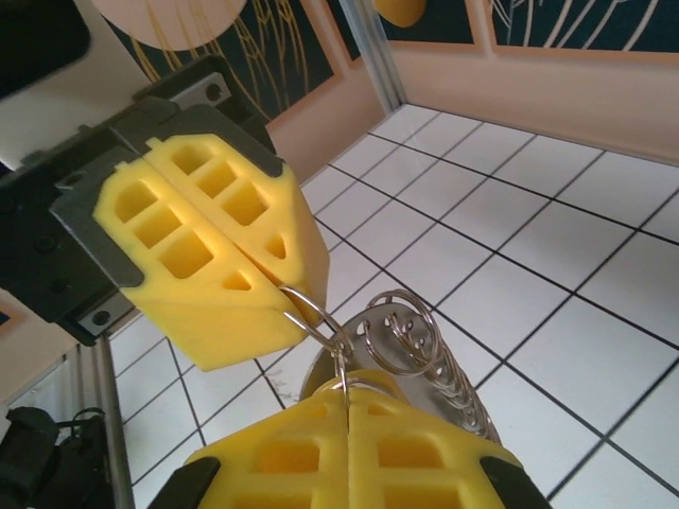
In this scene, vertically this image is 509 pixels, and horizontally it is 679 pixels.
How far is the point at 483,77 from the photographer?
64.2 cm

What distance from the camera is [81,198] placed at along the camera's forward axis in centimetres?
10.6

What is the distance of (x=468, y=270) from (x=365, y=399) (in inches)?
16.96

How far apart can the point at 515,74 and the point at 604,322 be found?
381 mm

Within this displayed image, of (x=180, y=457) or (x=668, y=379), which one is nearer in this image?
(x=668, y=379)

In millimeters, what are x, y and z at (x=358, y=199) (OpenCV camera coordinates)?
(30, -95, 678)

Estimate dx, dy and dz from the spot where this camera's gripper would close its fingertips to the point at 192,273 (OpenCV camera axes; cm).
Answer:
(-3.8, -3.1, 0.9)

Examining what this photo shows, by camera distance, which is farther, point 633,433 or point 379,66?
point 379,66

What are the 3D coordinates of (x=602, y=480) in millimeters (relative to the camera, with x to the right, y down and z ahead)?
(195, 165, 308)

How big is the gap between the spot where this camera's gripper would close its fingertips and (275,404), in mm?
416

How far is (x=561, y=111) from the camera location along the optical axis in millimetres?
563

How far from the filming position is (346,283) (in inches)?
22.11

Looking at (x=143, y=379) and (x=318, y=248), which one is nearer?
(x=318, y=248)

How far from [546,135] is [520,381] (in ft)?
1.229

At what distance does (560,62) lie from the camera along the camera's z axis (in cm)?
51.9

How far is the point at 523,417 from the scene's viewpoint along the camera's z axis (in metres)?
0.359

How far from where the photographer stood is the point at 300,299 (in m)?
0.094

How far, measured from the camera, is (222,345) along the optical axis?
0.336 ft

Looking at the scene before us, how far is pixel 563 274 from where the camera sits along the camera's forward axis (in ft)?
1.420

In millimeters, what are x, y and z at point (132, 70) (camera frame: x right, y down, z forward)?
(-68, -62, 136)

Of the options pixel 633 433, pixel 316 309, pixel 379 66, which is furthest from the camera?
pixel 379 66

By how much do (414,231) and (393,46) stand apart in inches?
16.12

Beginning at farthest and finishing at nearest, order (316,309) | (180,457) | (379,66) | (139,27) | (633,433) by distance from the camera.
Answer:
(379,66) > (139,27) > (180,457) > (633,433) > (316,309)

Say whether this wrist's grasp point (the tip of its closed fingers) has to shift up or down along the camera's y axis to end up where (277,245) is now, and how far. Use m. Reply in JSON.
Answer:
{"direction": "up", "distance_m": 0.038}

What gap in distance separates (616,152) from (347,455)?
58.5 centimetres

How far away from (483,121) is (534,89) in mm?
102

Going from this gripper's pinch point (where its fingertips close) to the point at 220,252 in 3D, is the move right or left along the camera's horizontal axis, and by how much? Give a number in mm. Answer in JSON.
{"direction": "left", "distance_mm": 30}
